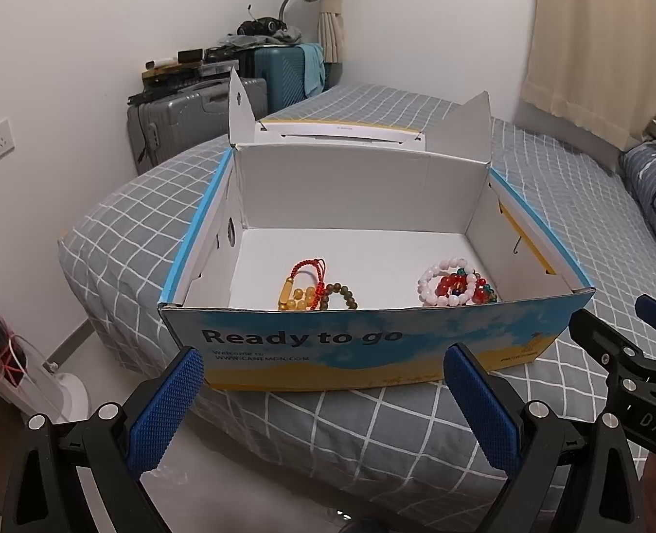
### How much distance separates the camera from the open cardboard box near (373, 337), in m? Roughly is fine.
0.18 m.

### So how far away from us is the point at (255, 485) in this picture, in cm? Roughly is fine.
58 cm.

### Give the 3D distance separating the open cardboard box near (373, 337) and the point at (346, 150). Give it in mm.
233 mm.

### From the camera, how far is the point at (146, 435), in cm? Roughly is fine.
6 cm.

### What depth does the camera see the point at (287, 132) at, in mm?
532 mm.

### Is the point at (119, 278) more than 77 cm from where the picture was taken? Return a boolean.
False

